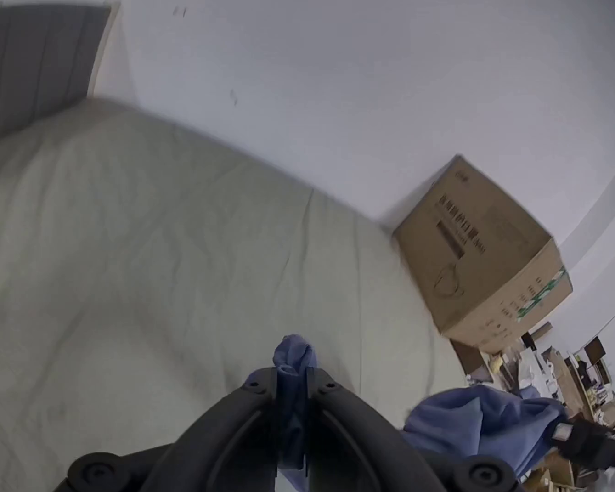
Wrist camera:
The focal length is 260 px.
Determine the distance from point 263,173 to point 97,339. (Unit: cm) Leave out the unit.
74.2

the depth at point 263,173? (Unit: cm) Leave out the unit.
88.2

So how far away from us is point 189,316 in this picture? (Unit: cm) Leave out the unit.
36.4

